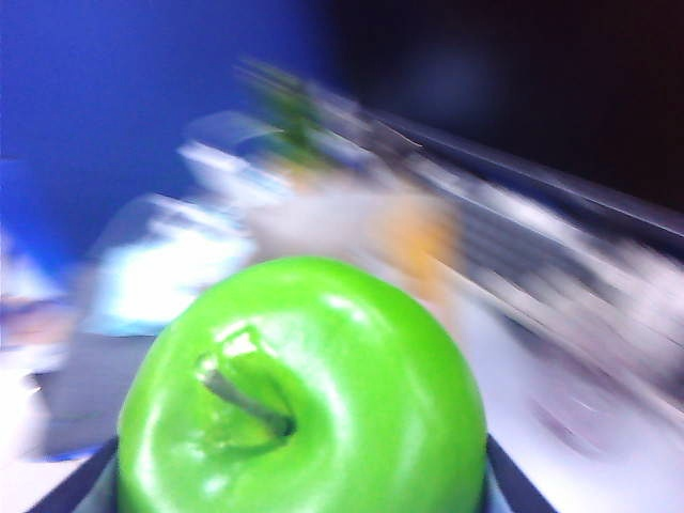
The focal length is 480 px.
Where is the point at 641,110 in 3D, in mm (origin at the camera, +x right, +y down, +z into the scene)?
(205, -101, 341)

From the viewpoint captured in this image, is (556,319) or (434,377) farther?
(556,319)

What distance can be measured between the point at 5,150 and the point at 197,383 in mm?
672

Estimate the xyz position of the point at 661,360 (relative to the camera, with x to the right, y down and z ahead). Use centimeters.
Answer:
(28.7, 9.7, 44.8)

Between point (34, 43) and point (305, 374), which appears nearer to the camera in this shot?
point (305, 374)

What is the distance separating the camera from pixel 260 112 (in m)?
0.806

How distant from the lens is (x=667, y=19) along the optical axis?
29.3 cm

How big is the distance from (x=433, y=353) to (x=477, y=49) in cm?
38.7

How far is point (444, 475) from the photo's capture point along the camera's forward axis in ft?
0.261

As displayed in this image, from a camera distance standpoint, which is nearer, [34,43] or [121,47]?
[34,43]

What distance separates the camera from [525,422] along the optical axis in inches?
18.65

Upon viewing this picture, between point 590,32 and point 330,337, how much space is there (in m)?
0.343

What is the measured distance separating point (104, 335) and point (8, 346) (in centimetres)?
15.1

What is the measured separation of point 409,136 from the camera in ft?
1.829

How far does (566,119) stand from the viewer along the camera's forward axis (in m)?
0.390

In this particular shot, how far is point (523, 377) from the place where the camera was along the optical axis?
50.7cm

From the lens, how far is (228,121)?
0.777 m

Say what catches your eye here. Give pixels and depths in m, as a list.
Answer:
- green apple [305, 397]: 0.083 m
